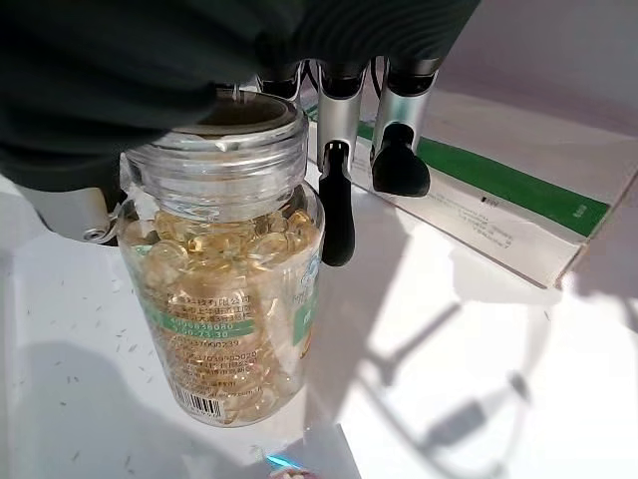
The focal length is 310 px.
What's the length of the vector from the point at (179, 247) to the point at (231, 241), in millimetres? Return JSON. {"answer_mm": 12}
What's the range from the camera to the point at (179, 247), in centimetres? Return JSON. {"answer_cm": 7.5}
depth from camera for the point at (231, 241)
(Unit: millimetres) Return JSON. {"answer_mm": 75}
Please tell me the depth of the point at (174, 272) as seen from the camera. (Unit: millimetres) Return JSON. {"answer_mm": 75}
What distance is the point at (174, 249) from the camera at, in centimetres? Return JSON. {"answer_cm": 7.5}
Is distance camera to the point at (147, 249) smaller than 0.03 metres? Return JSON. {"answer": false}
